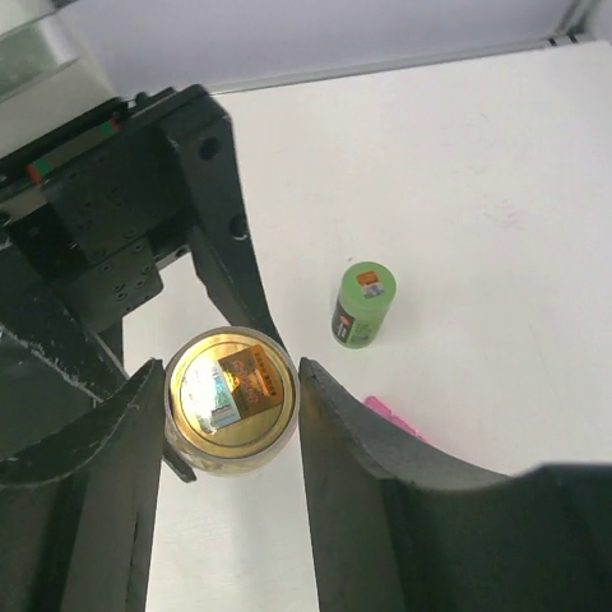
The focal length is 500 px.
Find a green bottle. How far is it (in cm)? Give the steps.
Location: (364, 307)
Edges: (338, 297), (386, 313)
Size in pixels = sqrt((386 - 338)^2 + (313 - 297)^2) = 51 px
Actual size: about 4.6 cm
Depth = focal length * actual size / size in pixels = 500 * 4.6 / 51 = 45.1 cm
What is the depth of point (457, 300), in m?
0.55
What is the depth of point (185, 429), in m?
0.14
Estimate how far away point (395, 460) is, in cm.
7.5
